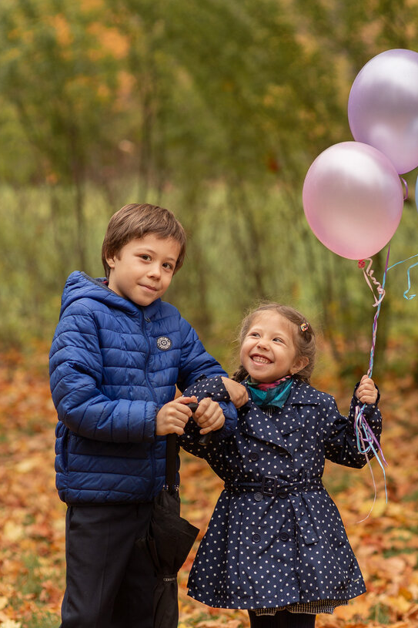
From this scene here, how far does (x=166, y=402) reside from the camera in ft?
18.3

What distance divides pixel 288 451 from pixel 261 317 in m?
0.52

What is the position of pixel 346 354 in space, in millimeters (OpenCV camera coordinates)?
(1436, 425, 18213)

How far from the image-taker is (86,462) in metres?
5.40

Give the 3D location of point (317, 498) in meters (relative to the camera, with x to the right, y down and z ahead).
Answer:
(0.35, 0.60, 5.70)

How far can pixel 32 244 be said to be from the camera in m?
22.2

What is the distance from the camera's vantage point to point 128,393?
5.49 metres

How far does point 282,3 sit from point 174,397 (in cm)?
1239

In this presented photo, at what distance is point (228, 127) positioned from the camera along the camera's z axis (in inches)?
745

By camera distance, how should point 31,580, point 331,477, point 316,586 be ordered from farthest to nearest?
point 331,477
point 31,580
point 316,586

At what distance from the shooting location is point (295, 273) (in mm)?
22120

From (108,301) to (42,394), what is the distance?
42.9 feet

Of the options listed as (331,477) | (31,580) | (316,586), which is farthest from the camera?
(331,477)

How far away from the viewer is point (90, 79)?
796 inches

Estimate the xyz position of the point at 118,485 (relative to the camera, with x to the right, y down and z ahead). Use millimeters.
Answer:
(-282, 530, 5413)

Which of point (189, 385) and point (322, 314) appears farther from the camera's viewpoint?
point (322, 314)

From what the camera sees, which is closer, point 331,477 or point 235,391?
point 235,391

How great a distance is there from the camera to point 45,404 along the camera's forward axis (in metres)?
17.9

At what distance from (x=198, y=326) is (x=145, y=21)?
14.2 ft

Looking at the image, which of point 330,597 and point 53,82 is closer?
point 330,597

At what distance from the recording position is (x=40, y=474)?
45.2ft

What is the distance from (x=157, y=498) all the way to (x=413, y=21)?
11854 mm

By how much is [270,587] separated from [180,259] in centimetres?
119
